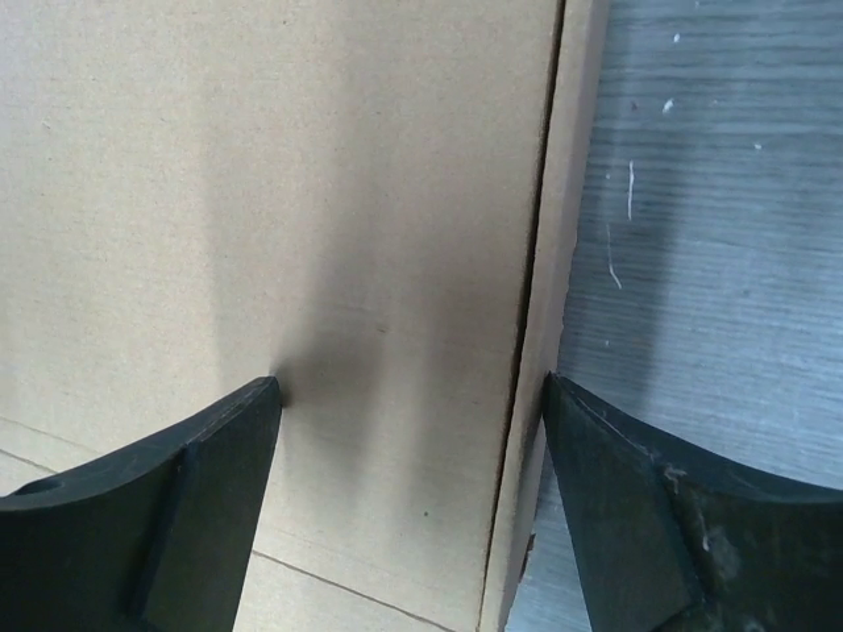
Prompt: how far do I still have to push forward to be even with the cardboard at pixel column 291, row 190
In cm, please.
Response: Approx. 3.3 cm

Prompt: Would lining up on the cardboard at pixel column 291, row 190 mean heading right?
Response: No

